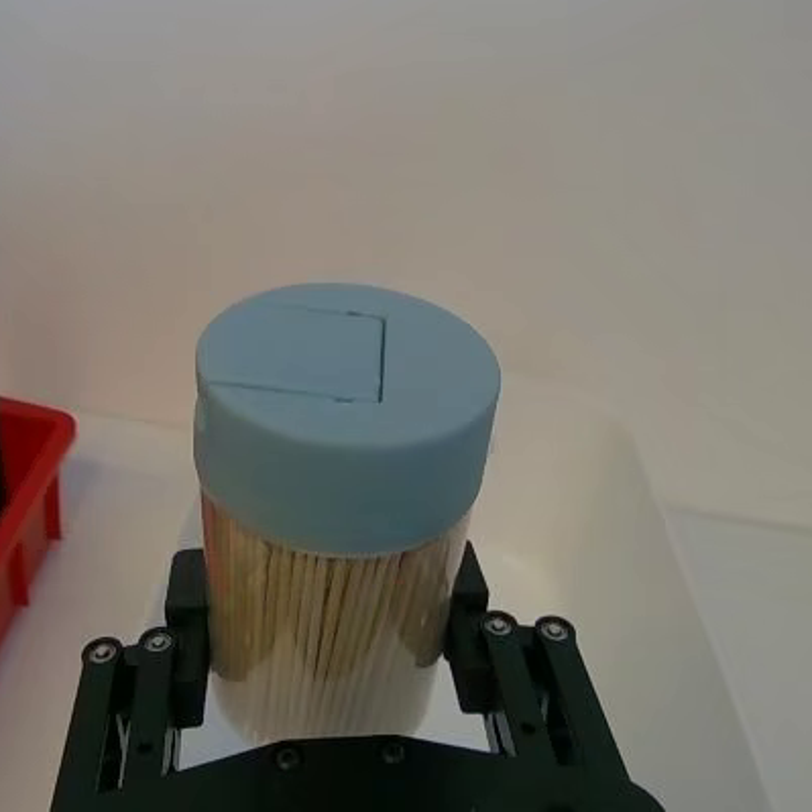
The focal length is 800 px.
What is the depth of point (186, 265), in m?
0.480
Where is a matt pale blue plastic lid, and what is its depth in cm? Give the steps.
Location: (344, 406)
Edge pixels: (197, 413), (491, 427)
Span in pixels = √((491 - 197)² + (427 - 413)²) = 294 px
Actual span ≈ 4.2 cm
Depth = focal length × actual span / span in pixels = 800 × 4.2 / 294 = 11.4 cm
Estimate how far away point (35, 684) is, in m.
0.364
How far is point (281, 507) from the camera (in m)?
0.111
